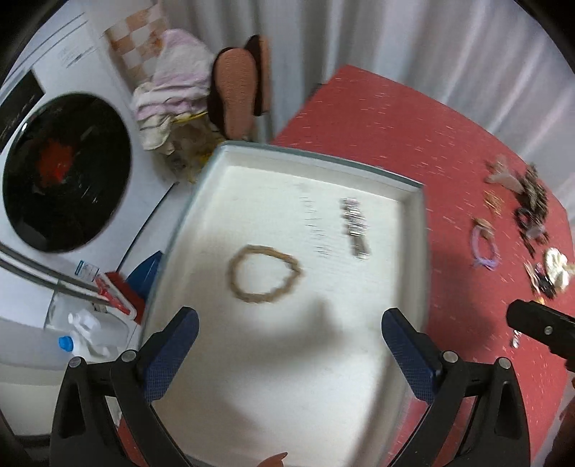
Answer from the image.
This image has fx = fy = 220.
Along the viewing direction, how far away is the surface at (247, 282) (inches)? Approximately 7.3 inches.
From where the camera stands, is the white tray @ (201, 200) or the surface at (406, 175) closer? The white tray @ (201, 200).
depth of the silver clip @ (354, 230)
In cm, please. Approximately 20.3 centimetres.
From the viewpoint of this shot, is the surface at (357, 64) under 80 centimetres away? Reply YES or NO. YES.
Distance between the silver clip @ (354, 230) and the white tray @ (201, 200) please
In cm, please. Approximately 14.8 centimetres.
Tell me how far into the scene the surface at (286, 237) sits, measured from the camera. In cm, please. Approximately 20.0 centimetres.
